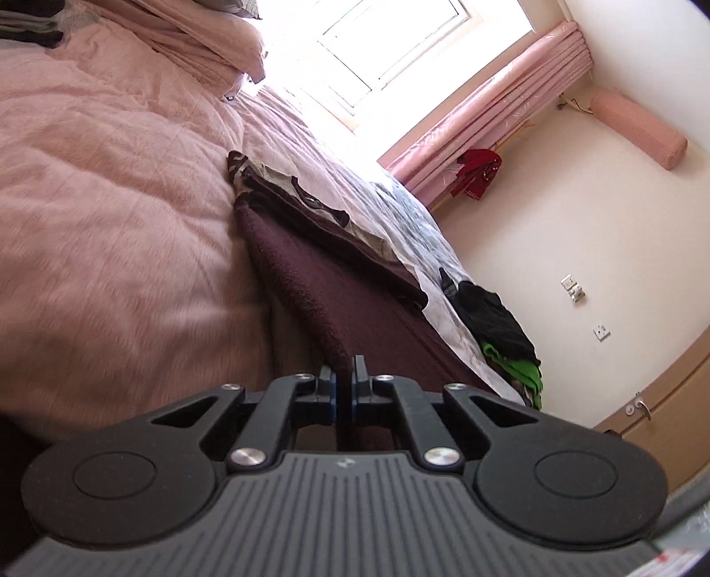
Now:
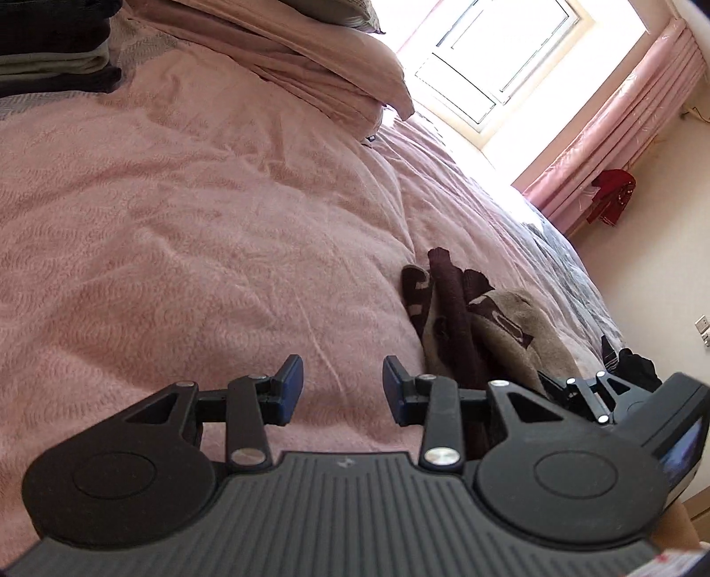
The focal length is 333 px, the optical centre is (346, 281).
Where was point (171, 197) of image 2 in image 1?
[89, 104]
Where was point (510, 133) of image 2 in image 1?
[381, 115]
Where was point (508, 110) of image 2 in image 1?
[383, 95]
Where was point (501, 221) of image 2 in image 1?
[339, 170]
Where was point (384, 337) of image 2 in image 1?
[196, 178]
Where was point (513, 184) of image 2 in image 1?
[378, 161]
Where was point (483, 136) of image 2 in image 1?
[355, 119]
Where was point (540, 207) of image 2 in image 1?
[403, 180]
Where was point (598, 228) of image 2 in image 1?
[463, 202]
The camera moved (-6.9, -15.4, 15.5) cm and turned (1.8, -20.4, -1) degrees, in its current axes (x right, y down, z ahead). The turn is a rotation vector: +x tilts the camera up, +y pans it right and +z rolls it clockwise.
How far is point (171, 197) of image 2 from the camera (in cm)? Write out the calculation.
Same point in image 1: (89, 104)
Lens distortion: too large to triangulate
Estimated depth ≈ 22.4 cm
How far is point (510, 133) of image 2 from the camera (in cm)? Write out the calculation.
Same point in image 1: (381, 115)
Lens distortion: too large to triangulate
Estimated depth ≈ 206.0 cm
